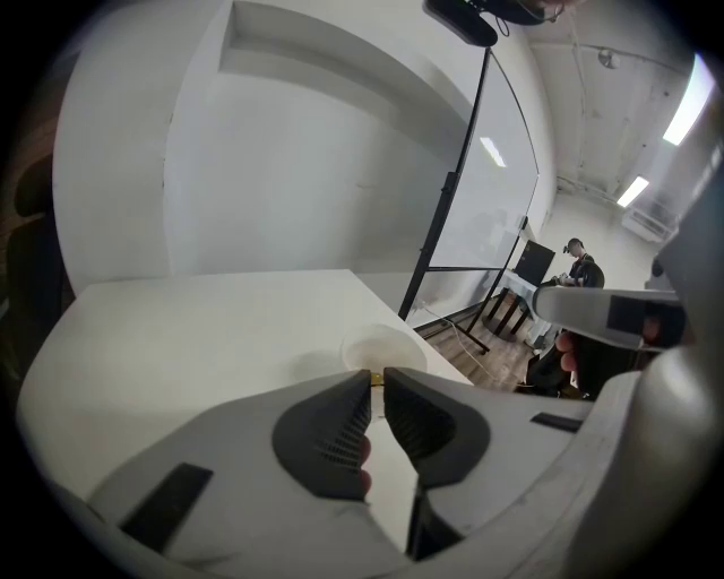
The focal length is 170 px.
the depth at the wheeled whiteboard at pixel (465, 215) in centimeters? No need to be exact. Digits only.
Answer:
53
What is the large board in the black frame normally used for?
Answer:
It is normally used for writing and drawing with erasable markers.
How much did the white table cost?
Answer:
Can't tell from the photo.
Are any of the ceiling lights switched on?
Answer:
Yes, they are on.
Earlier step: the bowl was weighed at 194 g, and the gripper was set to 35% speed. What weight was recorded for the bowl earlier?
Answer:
The bowl's recorded weight was 194 g.
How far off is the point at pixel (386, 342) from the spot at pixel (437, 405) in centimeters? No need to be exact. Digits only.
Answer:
16
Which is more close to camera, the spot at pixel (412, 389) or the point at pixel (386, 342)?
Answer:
spot at pixel (412, 389)
